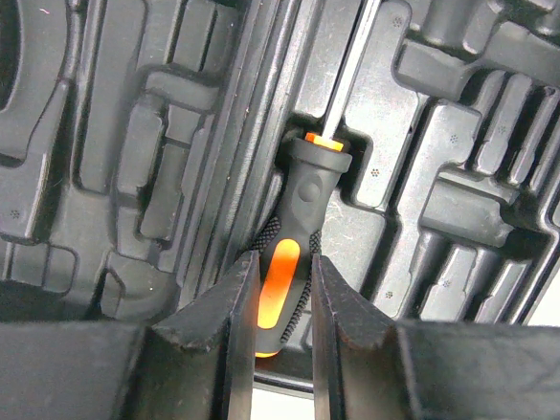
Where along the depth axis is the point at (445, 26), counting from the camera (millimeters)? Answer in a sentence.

The distance between the lens and the point at (445, 26) is 153mm.

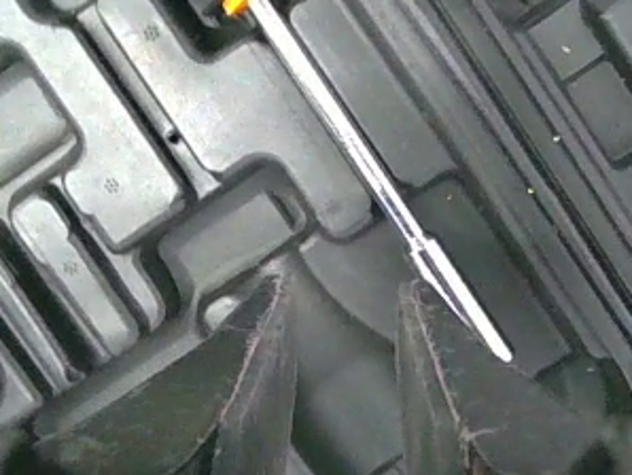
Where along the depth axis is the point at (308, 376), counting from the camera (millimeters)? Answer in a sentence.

The distance between the lens and the point at (308, 376) is 211mm.

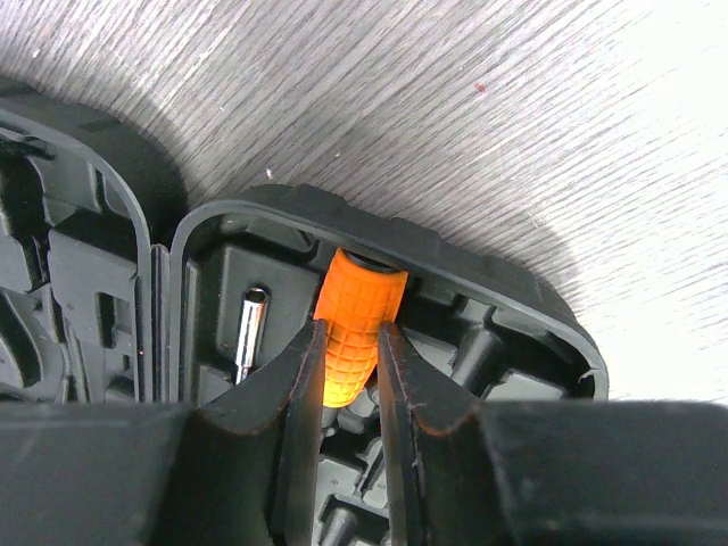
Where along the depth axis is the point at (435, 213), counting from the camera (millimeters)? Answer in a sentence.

The distance between the lens and the point at (435, 213) is 148mm.

